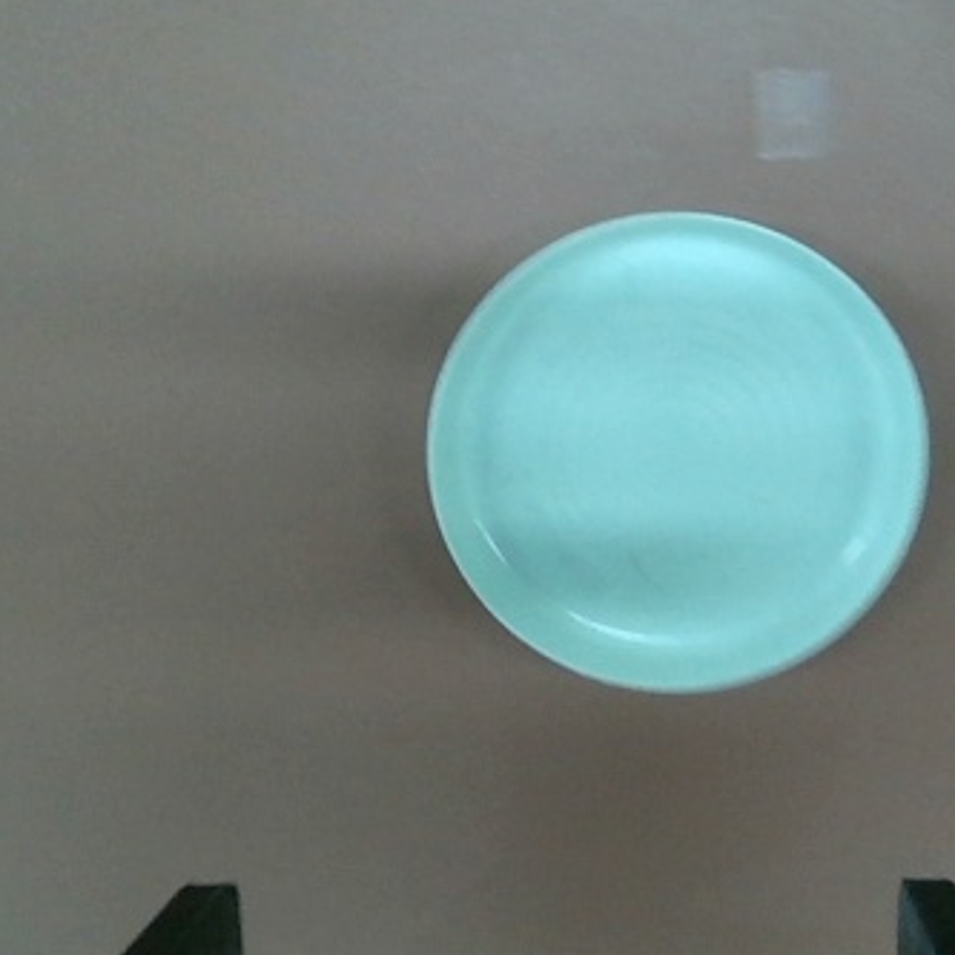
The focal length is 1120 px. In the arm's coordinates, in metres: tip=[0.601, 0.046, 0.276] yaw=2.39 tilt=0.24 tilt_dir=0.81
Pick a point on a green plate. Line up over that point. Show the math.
Green plate: pixel (678, 431)
Spot straight below the gripper: (612, 414)
Offset right in the image ≈ 0.025 m
Offset up in the image ≈ -0.007 m
Image right, in the arm's axes = (cos(yaw), sin(yaw)) = (cos(2.39), sin(2.39)) = (-0.731, 0.683)
Image up, in the arm's axes = (-sin(yaw), cos(yaw)) = (-0.683, -0.731)
Move = offset right × image right + offset up × image up = 0.025 × (-0.731, 0.683) + (-0.007) × (-0.683, -0.731) = (-0.013, 0.022) m
Target = tip + move = (0.601, 0.046) + (-0.013, 0.022) = (0.588, 0.068) m
Length of the move = √((-0.013)² + 0.022²) = 0.026 m
Lined up already (within 0.02 m)? 0.026 ≥ 0.02, so no
